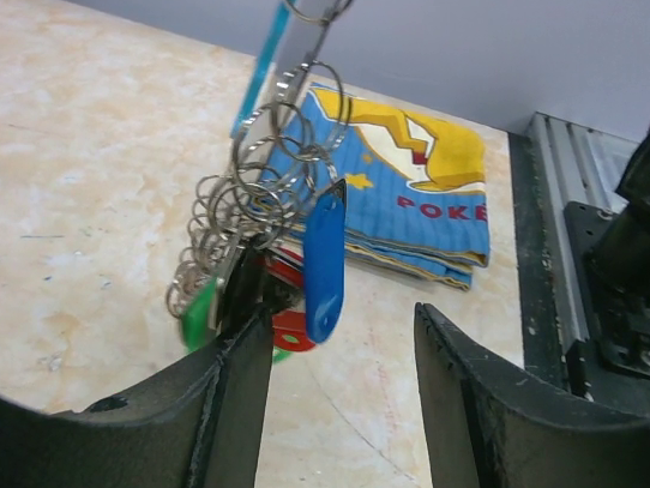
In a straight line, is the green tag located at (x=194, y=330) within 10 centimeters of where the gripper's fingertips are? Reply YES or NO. YES.
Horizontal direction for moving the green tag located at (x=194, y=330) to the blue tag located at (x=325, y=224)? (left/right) Right.
